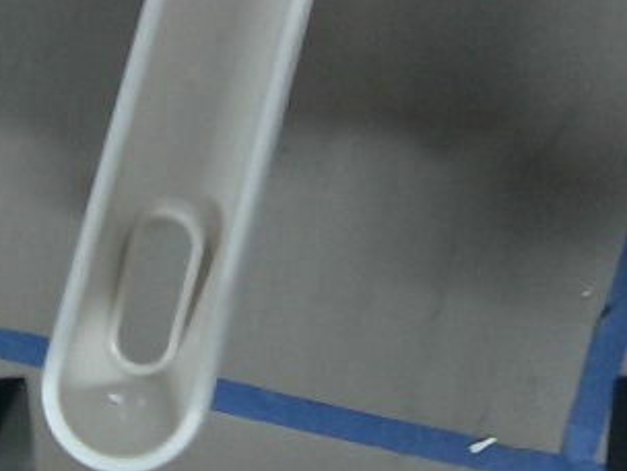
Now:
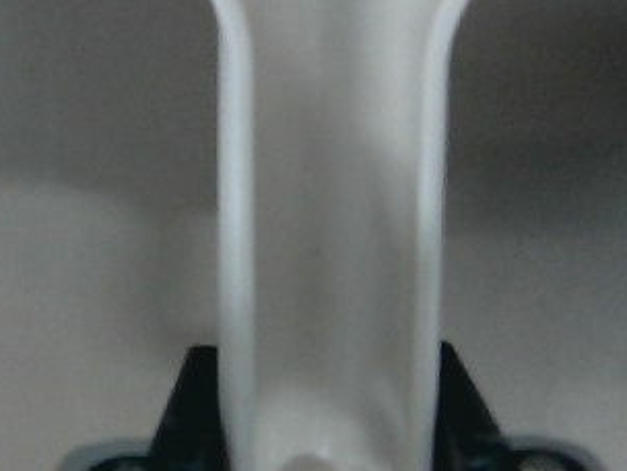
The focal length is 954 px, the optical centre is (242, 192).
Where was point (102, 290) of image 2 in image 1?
[96, 108]
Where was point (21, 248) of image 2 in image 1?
[40, 61]
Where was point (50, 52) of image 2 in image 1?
out of view
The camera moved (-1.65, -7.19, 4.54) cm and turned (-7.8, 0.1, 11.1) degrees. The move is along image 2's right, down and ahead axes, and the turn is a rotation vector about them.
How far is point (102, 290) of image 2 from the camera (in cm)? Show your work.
In image 1: (96, 108)
Lens distortion: small
Without the rotation = (96, 108) rotated by (7.8, -0.1, -11.1) degrees = (65, 6)
Parallax in y = 6 - 290 = -284 px
Pixels from centre = 6 - 192 = -186 px
Depth = (focal length · move down - pixels from centre · move ahead) / parallax = (954 · (-7.19) - (-186) · 4.54) / (-284) = (-6859.26 - (-844.44)) / (-284) = -6014.82 / (-284) = 21.2 cm
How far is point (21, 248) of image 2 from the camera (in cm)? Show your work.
In image 1: (40, 61)
Lens distortion: small
Without the rotation = (40, 61) rotated by (7.8, -0.1, -11.1) degrees = (-2, -31)
Parallax in y = -31 - 248 = -279 px
Pixels from centre = -31 - 192 = -223 px
Depth = (focal length · move down - pixels from centre · move ahead) / parallax = (954 · (-7.19) - (-223) · 4.54) / (-279) = (-6859.26 - (-1012.42)) / (-279) = -5846.84 / (-279) = 21.0 cm
